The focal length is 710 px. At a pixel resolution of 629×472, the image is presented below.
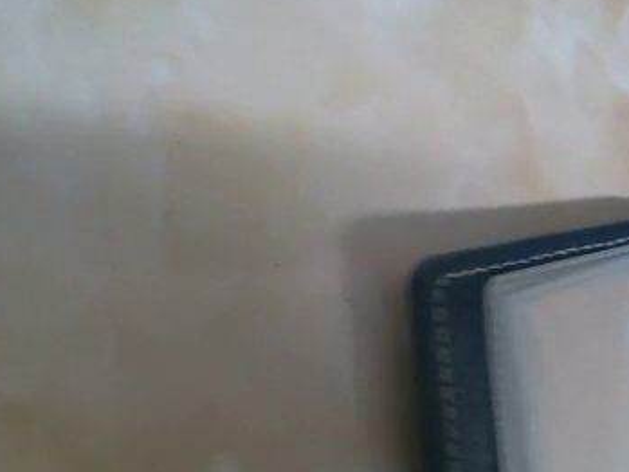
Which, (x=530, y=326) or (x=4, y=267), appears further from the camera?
(x=530, y=326)

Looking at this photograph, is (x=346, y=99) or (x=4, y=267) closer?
(x=4, y=267)

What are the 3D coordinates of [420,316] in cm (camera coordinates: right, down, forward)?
(1.7, 1.3, 10.9)

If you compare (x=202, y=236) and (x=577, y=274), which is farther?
(x=577, y=274)

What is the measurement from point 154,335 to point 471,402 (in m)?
0.049

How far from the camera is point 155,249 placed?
9.6 centimetres

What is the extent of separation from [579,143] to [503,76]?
2.0cm

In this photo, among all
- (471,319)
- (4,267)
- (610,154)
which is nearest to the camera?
(4,267)

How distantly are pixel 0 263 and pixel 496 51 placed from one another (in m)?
0.084

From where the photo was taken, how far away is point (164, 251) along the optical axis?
0.096 meters

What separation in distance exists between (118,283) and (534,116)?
0.249ft

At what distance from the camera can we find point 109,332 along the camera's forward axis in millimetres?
93

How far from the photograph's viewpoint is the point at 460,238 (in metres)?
0.116

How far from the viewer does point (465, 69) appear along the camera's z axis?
119 mm

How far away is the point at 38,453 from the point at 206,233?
0.035 metres

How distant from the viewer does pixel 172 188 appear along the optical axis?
9.7 cm

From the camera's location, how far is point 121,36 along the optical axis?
0.314ft

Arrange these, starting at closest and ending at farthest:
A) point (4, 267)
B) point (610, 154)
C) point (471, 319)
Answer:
point (4, 267)
point (471, 319)
point (610, 154)

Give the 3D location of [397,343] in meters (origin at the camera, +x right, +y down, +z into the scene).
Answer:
(0.013, 0.017, 0.110)

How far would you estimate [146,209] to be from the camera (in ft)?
0.314

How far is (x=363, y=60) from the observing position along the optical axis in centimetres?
11.1

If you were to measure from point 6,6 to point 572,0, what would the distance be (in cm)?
9.3

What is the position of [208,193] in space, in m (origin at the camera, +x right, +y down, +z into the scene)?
(-0.014, -0.006, 0.099)
